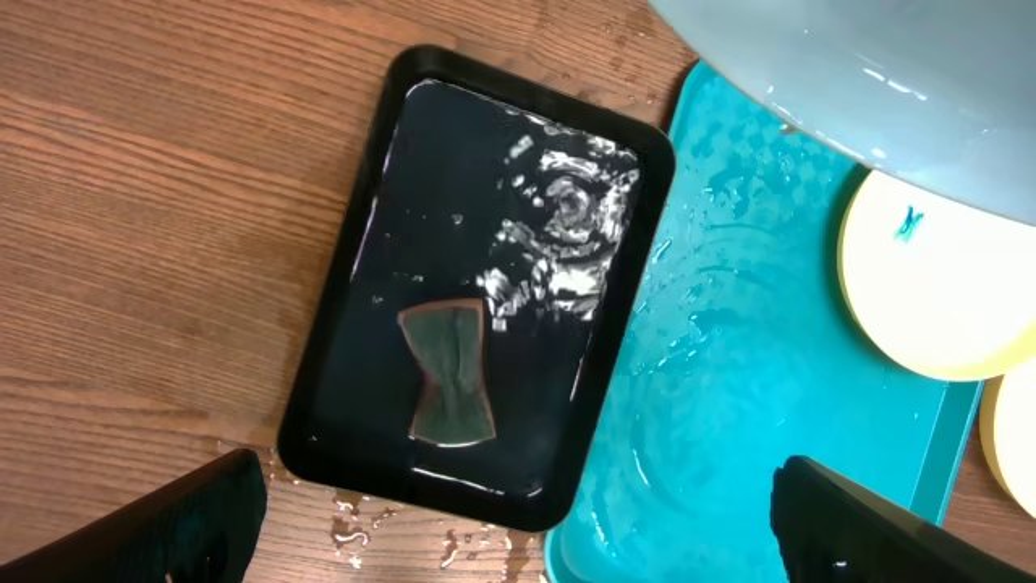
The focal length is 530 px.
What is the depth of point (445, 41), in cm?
34.9
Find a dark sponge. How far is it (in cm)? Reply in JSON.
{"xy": [449, 374], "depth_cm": 33.3}
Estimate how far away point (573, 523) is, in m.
0.37
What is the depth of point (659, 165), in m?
0.35
